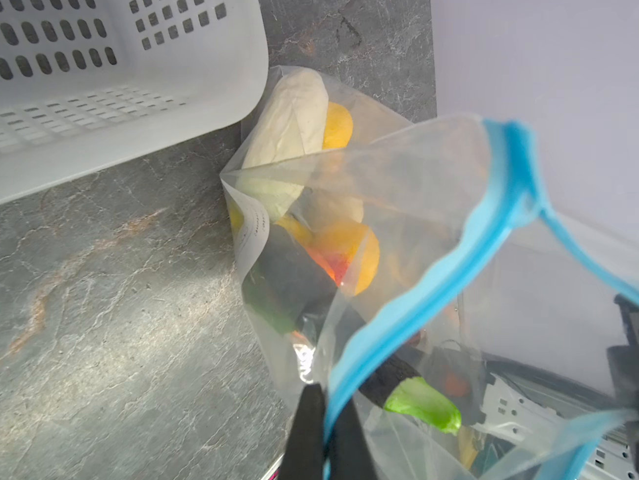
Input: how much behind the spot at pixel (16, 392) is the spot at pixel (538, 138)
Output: ~33.1 cm
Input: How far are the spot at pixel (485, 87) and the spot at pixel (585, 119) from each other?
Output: ~15.2 cm
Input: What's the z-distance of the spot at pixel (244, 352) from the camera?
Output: ~34.0 cm
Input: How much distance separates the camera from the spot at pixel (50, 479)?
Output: ~23.4 cm
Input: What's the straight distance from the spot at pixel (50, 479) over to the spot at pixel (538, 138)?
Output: ~69.9 cm
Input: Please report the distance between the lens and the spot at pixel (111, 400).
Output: ~25.5 cm
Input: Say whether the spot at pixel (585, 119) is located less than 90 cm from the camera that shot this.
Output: Yes
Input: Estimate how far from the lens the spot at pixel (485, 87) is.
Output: ~55.2 cm
